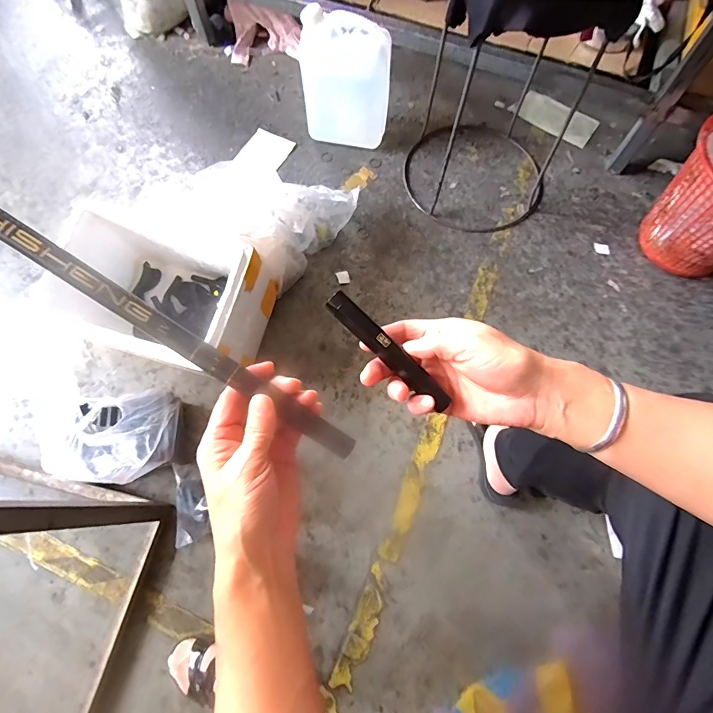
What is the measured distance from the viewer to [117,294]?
274 mm

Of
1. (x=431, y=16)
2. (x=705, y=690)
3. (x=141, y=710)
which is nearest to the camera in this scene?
(x=705, y=690)

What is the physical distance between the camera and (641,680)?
351 millimetres

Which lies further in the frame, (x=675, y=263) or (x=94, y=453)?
(x=675, y=263)

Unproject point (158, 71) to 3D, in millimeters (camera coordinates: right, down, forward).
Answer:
(-548, -790, 1106)

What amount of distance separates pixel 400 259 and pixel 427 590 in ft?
2.227

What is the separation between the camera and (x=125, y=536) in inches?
28.42

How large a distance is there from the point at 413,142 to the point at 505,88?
0.280 metres

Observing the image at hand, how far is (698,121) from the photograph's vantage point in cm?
85.2

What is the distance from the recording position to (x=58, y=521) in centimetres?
47.4

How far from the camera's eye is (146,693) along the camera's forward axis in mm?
646

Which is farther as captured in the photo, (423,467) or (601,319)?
(601,319)

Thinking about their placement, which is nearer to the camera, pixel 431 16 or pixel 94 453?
pixel 94 453

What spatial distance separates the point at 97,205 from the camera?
2.346ft

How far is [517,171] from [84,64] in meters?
1.213

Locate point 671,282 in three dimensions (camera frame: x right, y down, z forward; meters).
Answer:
(0.716, -0.168, 0.907)

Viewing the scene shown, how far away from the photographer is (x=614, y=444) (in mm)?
290

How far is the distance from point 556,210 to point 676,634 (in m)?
0.904

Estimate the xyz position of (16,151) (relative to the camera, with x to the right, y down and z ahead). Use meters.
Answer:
(-0.859, -0.517, 1.012)

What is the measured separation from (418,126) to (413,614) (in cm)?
111.7

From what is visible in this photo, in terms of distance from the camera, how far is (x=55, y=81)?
3.572 feet

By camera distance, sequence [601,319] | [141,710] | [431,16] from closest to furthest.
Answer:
[141,710]
[601,319]
[431,16]

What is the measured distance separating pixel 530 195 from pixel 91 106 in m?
1.162
